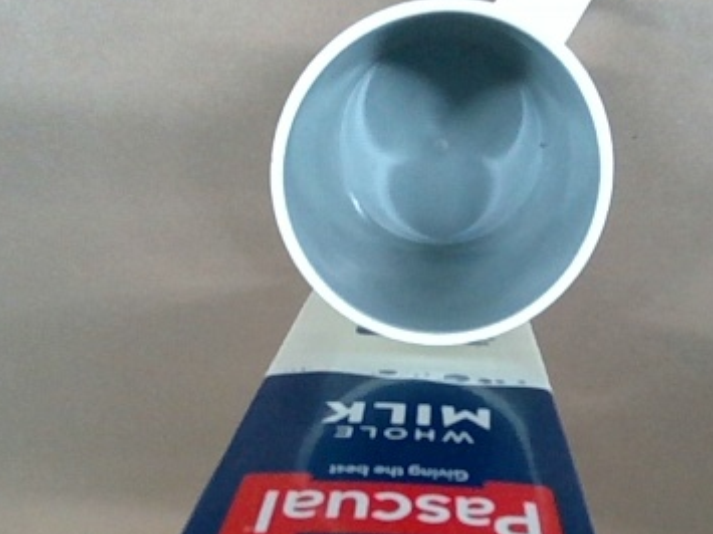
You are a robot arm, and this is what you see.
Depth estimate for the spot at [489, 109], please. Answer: 27.3 cm
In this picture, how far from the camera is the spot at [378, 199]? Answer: 28.5 cm
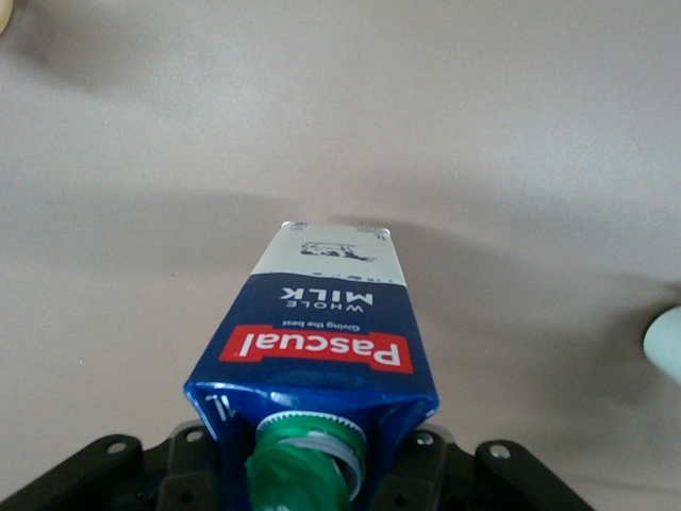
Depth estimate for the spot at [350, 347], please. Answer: 13.1 cm
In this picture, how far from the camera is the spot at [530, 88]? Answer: 39.1 cm
